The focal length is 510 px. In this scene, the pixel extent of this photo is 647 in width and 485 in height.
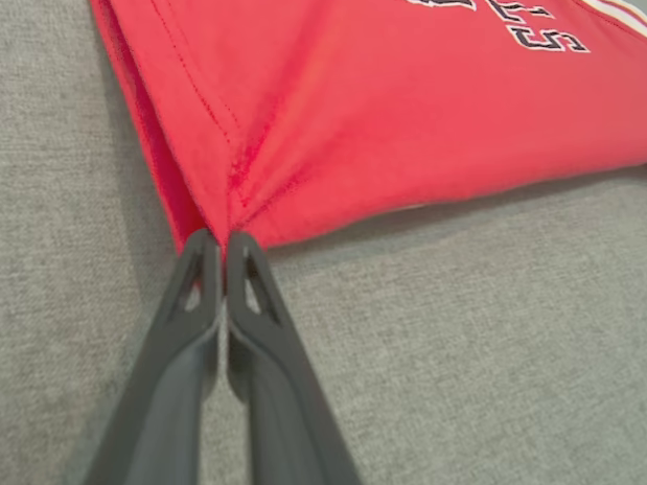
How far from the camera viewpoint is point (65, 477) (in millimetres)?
91

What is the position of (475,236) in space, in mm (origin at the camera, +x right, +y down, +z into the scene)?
(50, -2, 191)

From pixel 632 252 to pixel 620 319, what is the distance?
0.139ft

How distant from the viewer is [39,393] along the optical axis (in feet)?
0.307

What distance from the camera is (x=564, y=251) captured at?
21.7 centimetres

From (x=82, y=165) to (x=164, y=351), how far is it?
71 millimetres

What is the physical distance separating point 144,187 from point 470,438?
0.364 ft

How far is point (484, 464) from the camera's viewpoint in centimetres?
15.1

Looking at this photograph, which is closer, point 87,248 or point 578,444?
point 87,248

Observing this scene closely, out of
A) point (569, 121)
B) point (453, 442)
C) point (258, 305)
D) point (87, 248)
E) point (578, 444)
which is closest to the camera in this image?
point (258, 305)

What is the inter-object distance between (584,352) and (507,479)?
62 mm

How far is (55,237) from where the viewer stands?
0.108m

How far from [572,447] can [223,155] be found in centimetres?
13.6

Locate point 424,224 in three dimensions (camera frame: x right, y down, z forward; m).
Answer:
(0.032, -0.006, 0.181)

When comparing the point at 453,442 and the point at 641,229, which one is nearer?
the point at 453,442

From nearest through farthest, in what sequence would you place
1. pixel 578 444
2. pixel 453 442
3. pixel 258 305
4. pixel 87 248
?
pixel 258 305, pixel 87 248, pixel 453 442, pixel 578 444

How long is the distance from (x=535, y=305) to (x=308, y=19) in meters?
0.126

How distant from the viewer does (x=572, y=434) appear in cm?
17.5

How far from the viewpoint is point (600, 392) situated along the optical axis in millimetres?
191

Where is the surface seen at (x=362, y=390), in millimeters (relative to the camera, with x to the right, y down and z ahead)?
(9, 38, 138)

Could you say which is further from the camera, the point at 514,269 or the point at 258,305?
the point at 514,269

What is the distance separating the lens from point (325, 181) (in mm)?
150

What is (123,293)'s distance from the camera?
0.369 feet
